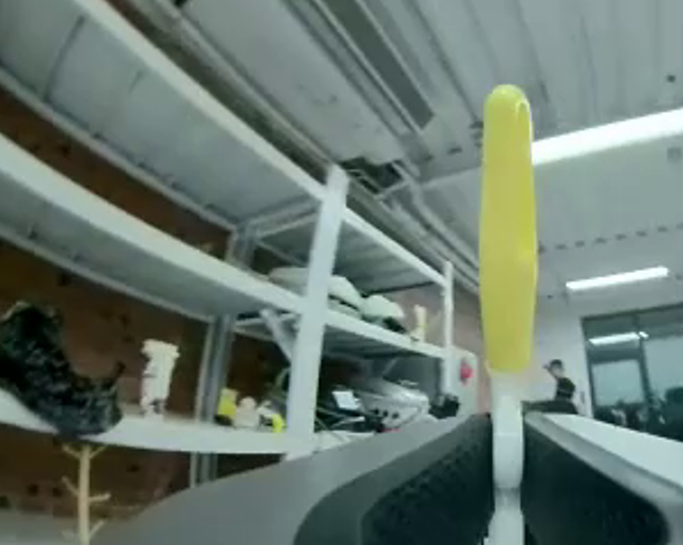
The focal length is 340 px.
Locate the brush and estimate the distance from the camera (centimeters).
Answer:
(505, 417), 9.2 centimeters

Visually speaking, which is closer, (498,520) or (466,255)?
(498,520)

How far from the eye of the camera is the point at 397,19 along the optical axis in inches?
63.39

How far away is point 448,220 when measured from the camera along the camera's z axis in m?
3.361

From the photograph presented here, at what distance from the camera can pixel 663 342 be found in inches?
131.35

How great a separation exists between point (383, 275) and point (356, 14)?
4.530 ft

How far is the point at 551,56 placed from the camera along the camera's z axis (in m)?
1.494

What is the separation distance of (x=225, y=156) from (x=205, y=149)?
77mm

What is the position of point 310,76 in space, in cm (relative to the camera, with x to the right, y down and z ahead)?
(-21.5, -97.7, 170.8)

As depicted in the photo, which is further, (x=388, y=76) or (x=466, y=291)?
(x=466, y=291)

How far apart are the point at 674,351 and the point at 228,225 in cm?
530.9

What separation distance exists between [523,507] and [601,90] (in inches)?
94.90

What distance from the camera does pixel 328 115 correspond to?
1.930 meters

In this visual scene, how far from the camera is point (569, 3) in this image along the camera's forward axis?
1.184m

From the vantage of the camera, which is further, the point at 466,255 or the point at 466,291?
the point at 466,291

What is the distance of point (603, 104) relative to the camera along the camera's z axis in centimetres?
162.6

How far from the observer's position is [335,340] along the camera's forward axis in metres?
1.733

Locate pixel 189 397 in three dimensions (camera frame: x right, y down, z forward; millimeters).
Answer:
(-671, 519, 1546)
